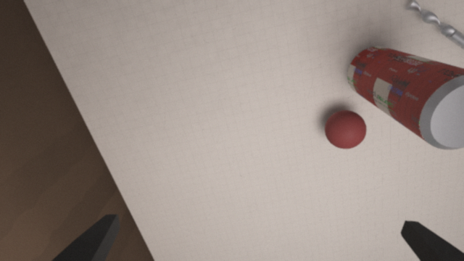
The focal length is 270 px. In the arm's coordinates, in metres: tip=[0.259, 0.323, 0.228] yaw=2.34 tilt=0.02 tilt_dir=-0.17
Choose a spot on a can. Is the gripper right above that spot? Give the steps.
Can: at (413, 93)
Where the gripper would land: (242, 76)
Offset right in the image ≈ 0.114 m
Offset up in the image ≈ 0.021 m (as if seen from straight overhead; perspective puts the point's pixel below the landing spot)
Image right, in the arm's axes = (cos(yaw), sin(yaw)) = (cos(2.34), sin(2.34)) = (-0.696, 0.718)
Image up, in the arm's axes = (-sin(yaw), cos(yaw)) = (-0.718, -0.696)
Move = offset right × image right + offset up × image up = 0.114 × (-0.696, 0.718) + 0.021 × (-0.718, -0.696) = (-0.094, 0.067) m
New position = tip + move = (0.259, 0.323) + (-0.094, 0.067) = (0.165, 0.390) m
Distance to move = √((-0.094)² + 0.067²) = 0.115 m
Lined up (within 0.02 m)? 0.115 ≥ 0.02, so no
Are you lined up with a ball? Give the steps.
Ball: at (345, 129)
Where the gripper would land: (242, 76)
Offset right in the image ≈ 0.107 m
Offset up in the image ≈ -0.040 m
Image right, in the arm's axes = (cos(yaw), sin(yaw)) = (cos(2.34), sin(2.34)) = (-0.696, 0.718)
Image up, in the arm's axes = (-sin(yaw), cos(yaw)) = (-0.718, -0.696)
Move = offset right × image right + offset up × image up = 0.107 × (-0.696, 0.718) + (-0.040) × (-0.718, -0.696) = (-0.046, 0.105) m
New position = tip + move = (0.259, 0.323) + (-0.046, 0.105) = (0.213, 0.428) m
Distance to move = √((-0.046)² + 0.105²) = 0.115 m
Lined up (within 0.02 m)? 0.115 ≥ 0.02, so no
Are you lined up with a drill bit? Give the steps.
Drill bit: at (435, 21)
Where the gripper would land: (242, 76)
Offset right in the image ≈ 0.186 m
Offset up in the image ≈ 0.065 m
Image right, in the arm's axes = (cos(yaw), sin(yaw)) = (cos(2.34), sin(2.34)) = (-0.696, 0.718)
Image up, in the arm's axes = (-sin(yaw), cos(yaw)) = (-0.718, -0.696)
Move = offset right × image right + offset up × image up = 0.186 × (-0.696, 0.718) + 0.065 × (-0.718, -0.696) = (-0.176, 0.088) m
New position = tip + move = (0.259, 0.323) + (-0.176, 0.088) = (0.083, 0.411) m
Distance to move = √((-0.176)² + 0.088²) = 0.197 m
Lined up (within 0.02 m)? 0.197 ≥ 0.02, so no
